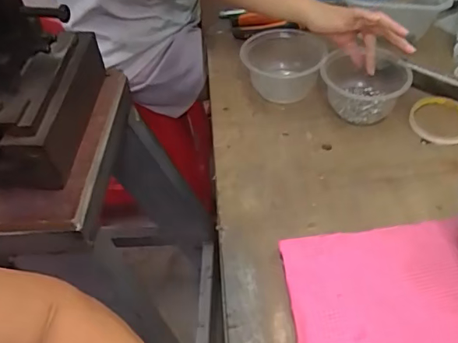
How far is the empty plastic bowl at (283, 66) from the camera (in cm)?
64.0
